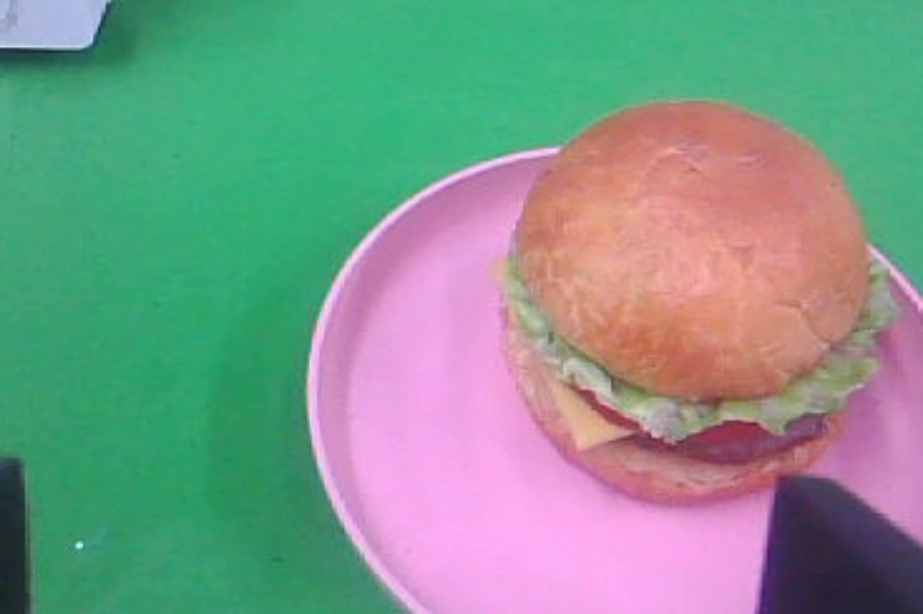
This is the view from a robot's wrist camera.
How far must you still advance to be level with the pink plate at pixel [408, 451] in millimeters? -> Approximately 241 millimeters
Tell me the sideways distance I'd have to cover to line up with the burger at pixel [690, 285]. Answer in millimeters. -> 76 millimeters to the right
